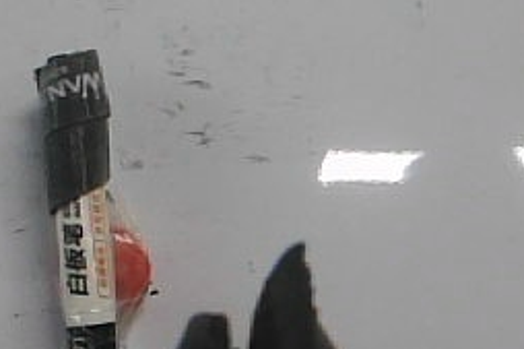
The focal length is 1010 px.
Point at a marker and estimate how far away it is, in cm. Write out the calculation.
Location: (71, 83)
Endpoints: (57, 257), (113, 251)
Span in the image = √((113 - 57)² + (257 - 251)²) = 56 px
True span ≈ 1.6 cm
Distance = focal length × true span / span in the image = 1010 × 1.6 / 56 = 28.9 cm
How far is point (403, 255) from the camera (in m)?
0.32
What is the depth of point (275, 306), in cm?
10.9
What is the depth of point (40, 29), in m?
0.33
